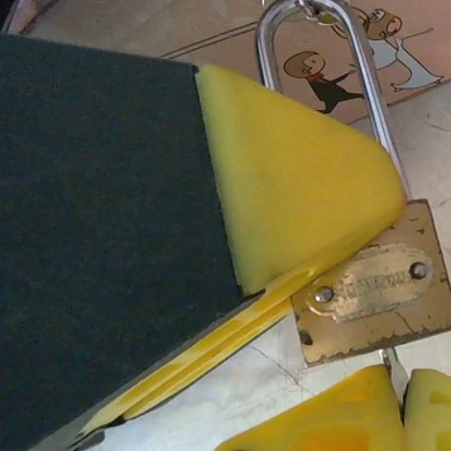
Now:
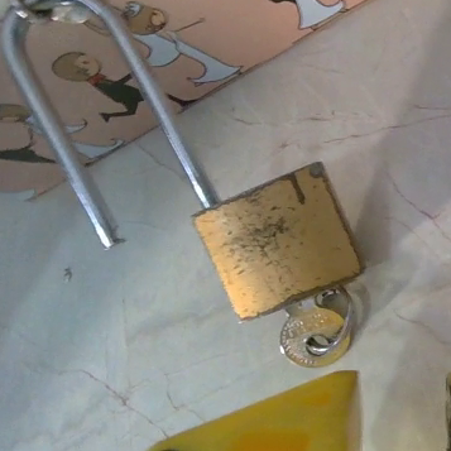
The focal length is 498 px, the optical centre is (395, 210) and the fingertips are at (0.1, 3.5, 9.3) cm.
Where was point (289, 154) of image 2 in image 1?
out of view
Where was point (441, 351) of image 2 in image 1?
out of view
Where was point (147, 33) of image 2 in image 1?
[378, 38]
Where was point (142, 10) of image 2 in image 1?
[384, 17]
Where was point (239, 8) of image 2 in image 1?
out of view
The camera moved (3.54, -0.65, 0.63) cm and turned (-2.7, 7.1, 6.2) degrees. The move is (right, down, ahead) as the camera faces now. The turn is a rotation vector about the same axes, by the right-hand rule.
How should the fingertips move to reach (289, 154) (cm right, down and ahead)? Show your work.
Same point in image 1: out of view, so can't triangulate
Estimated depth ≈ 13.1 cm
Right of the camera = (x - centre x) × depth / focal length = (289 - 395) × 13.1 / 498 = -2.8 cm
Down from the camera = (y - centre y) × depth / focal length = (154 - 210) × 13.1 / 498 = -1.5 cm
From the fingertips = (right, down, depth) - fingertips = (-2.8, -1.5, 13.1) - (0.1, 3.5, 9.3) = (-2.9, -5.0, 3.8) cm
Between the fingers? no
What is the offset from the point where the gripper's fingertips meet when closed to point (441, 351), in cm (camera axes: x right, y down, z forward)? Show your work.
Same point in image 1: out of view, so can't triangulate
Estimated depth ≈ 10.1 cm
Right of the camera = (x - centre x) × depth / focal length = (441 - 395) × 10.1 / 498 = 0.9 cm
Down from the camera = (y - centre y) × depth / focal length = (351 - 210) × 10.1 / 498 = 2.9 cm
From the fingertips = (right, down, depth) - fingertips = (0.9, 2.9, 10.1) - (0.1, 3.5, 9.3) = (0.8, -0.6, 0.8) cm
Between the fingers? maybe
